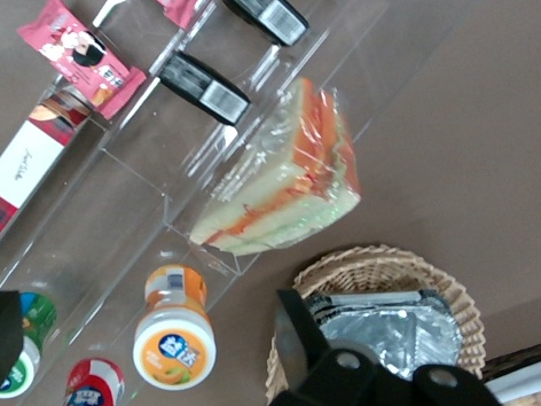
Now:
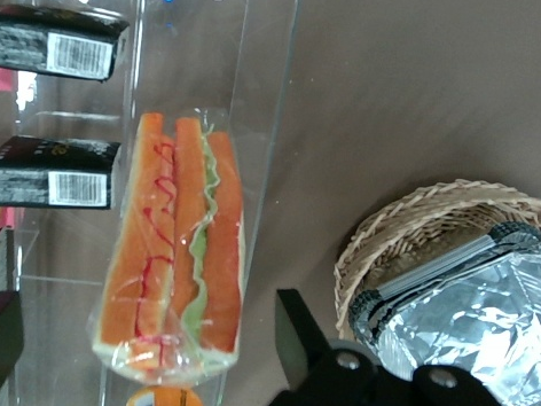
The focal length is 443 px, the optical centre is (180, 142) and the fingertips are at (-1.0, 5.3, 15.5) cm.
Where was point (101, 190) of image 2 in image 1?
[236, 111]
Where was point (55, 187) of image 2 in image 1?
[211, 92]
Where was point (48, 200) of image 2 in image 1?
[201, 98]
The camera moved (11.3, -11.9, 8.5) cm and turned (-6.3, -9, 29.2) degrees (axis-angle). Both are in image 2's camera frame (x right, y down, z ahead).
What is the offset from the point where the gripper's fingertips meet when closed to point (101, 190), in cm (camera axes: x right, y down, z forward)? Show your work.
Same point in image 1: (236, 111)
Lens distortion: small
Corrected for the turn = (236, 111) rotated by (6.3, 9, -29.2) degrees = (271, 19)
Shift in y = 19 − 190 = -171 px
Pixels from centre = 19 − 142 = -123 px
Depth = (focal length × move down − pixels from centre × move ahead) / shift = (443 × (-11.9) − (-123) × 8.5) / (-171) = (-5271.7 − (-1045.5)) / (-171) = -4226.2 / (-171) = 24.7 cm
Right of the camera = (x − centre x) × depth / focal length = (101 − 180) × 24.7 / 443 = -4.4 cm
Down from the camera = (y − centre y) × depth / focal length = (190 − 142) × 24.7 / 443 = 2.7 cm
From the fingertips = (right, down, depth) − fingertips = (-4.4, 2.7, 24.7) − (-1.0, 5.3, 15.5) = (-3.4, -2.6, 9.2) cm
Between the fingers? no
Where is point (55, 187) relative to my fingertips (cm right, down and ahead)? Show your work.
Same point in image 1: (211, 92)
Lens distortion: small
Corrected for the turn = (211, 92) rotated by (6.3, 9, -29.2) degrees = (238, 15)
Shift in x = 238 − 55 = 183 px
Pixels from centre = 238 − 180 = 58 px
Depth = (focal length × move right − pixels from centre × move ahead) / shift = (443 × 11.3 − 58 × 8.5) / 183 = (5005.9 − 493) / 183 = 4512.9 / 183 = 24.7 cm
Right of the camera = (x − centre x) × depth / focal length = (55 − 180) × 24.7 / 443 = -7.0 cm
Down from the camera = (y − centre y) × depth / focal length = (187 − 142) × 24.7 / 443 = 2.5 cm
From the fingertips = (right, down, depth) − fingertips = (-7.0, 2.5, 24.7) − (-1.0, 5.3, 15.5) = (-6.0, -2.8, 9.2) cm
Between the fingers? no
